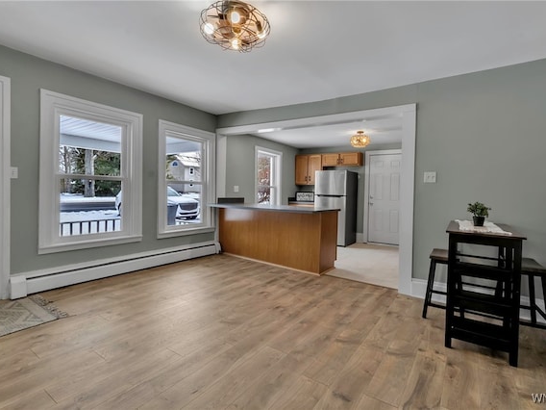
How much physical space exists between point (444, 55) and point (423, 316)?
7.78ft

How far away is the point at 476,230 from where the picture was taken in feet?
6.50

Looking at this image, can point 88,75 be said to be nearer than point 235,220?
Yes

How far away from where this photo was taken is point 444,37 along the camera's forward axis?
221 cm

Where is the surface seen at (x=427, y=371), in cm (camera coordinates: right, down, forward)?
(98, 105, 175)

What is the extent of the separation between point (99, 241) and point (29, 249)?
2.12ft

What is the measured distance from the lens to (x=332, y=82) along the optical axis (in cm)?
322

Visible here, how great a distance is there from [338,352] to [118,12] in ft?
9.49

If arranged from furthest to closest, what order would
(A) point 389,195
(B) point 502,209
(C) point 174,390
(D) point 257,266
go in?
(A) point 389,195 > (D) point 257,266 > (B) point 502,209 > (C) point 174,390

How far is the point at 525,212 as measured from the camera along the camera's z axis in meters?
2.56

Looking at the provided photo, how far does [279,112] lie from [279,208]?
145 cm

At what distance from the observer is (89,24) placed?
226cm

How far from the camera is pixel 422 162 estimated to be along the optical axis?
3.04 metres

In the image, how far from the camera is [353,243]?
20.9 ft

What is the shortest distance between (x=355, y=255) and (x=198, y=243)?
2.77 metres

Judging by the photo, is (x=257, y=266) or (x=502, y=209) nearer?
(x=502, y=209)

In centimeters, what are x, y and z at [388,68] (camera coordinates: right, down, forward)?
(117, -137, 281)

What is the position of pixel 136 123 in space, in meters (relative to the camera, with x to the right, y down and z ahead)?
(-1.79, -1.07, 3.77)

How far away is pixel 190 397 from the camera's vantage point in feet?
4.98

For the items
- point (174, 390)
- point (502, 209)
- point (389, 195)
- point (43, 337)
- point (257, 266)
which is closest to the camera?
point (174, 390)

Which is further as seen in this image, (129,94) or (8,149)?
(129,94)

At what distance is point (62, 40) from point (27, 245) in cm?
200

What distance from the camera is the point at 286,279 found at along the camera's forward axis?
142 inches
